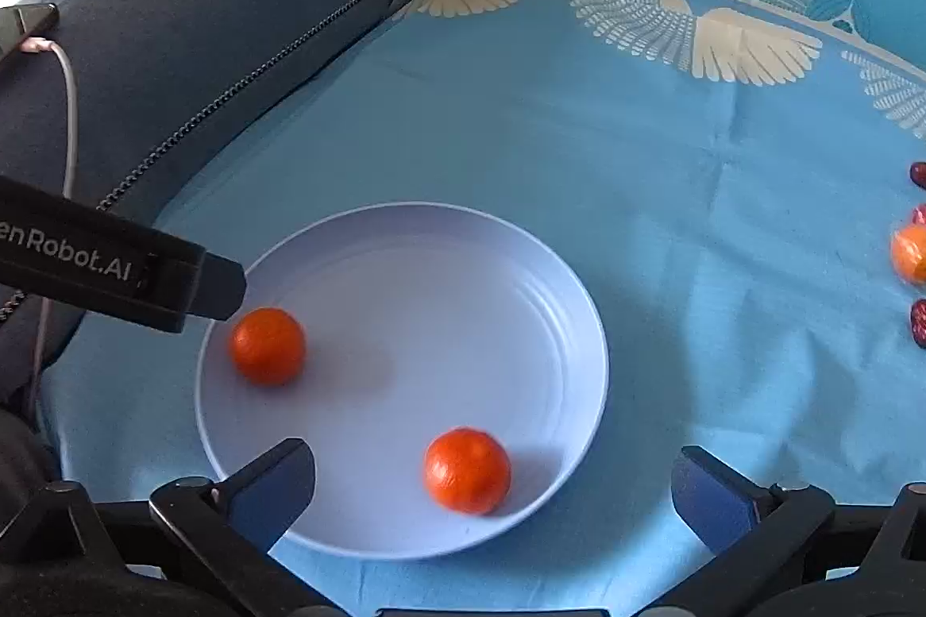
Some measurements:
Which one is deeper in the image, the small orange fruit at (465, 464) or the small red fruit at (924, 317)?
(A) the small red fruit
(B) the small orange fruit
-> A
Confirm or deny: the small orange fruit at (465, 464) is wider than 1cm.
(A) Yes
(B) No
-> A
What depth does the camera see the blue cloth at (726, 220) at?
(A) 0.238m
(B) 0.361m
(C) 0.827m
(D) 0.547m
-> B
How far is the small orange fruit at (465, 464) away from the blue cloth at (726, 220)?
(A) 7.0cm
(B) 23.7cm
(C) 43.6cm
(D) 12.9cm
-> B
